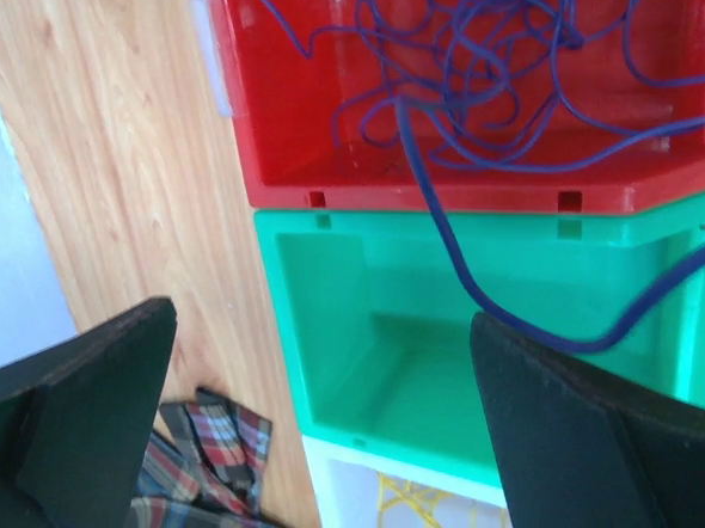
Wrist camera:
Q: Checking: how far is the plaid cloth located at (200, 477) from my camera right now (millimetres)? A rough figure will do.
A: 460mm
Q: How much do the fingers need to go left or right to get in line with the plaid cloth located at (200, 477) (millimetres)? A rough figure will do.
A: 111mm to the left
